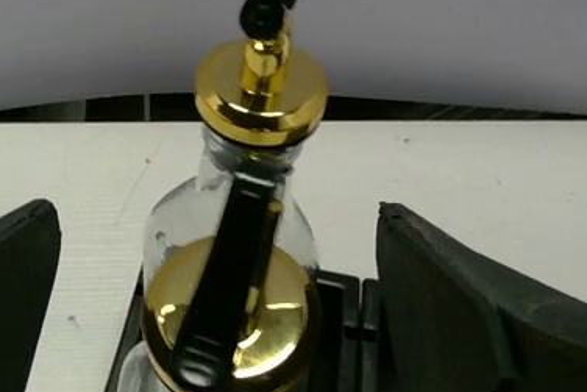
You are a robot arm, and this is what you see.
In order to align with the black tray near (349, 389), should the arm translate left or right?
The black tray near (349, 389)? right.

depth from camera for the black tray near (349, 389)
It's roughly 30.0 cm from the lens.

